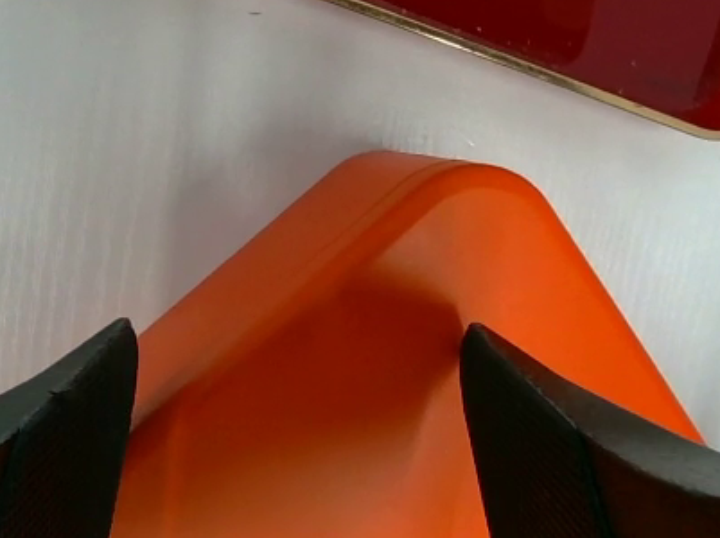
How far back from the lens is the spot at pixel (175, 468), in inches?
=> 4.9 in
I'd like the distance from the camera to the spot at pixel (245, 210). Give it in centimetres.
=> 18.3 cm
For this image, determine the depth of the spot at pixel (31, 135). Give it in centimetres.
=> 16.3 cm
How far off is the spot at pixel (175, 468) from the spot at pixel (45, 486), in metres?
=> 0.030 m
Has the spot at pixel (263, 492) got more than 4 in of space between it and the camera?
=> yes
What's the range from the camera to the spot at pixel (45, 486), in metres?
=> 0.096 m
